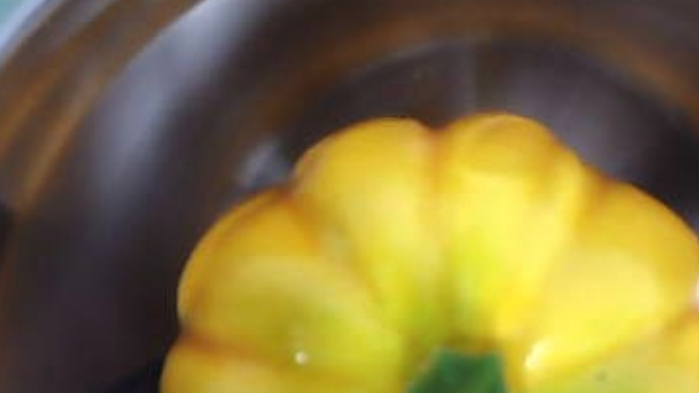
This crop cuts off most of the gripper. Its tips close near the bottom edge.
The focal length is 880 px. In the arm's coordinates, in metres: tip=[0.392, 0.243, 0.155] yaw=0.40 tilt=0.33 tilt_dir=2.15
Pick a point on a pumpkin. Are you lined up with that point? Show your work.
Pumpkin: at (392, 259)
Going straight down, the gripper lands at: (451, 387)
Offset right in the image ≈ -0.006 m
Offset up in the image ≈ 0.021 m
Image right, in the arm's axes = (cos(yaw), sin(yaw)) = (cos(0.40), sin(0.40)) = (0.921, 0.389)
Image up, in the arm's axes = (-sin(yaw), cos(yaw)) = (-0.389, 0.921)
Move = offset right × image right + offset up × image up = -0.006 × (0.921, 0.389) + 0.021 × (-0.389, 0.921) = (-0.014, 0.017) m
Goal = tip + move = (0.392, 0.243) + (-0.014, 0.017) = (0.378, 0.260) m
Length of the move = √((-0.014)² + 0.017²) = 0.022 m
Lined up (within 0.02 m)? 0.022 ≥ 0.02, so no
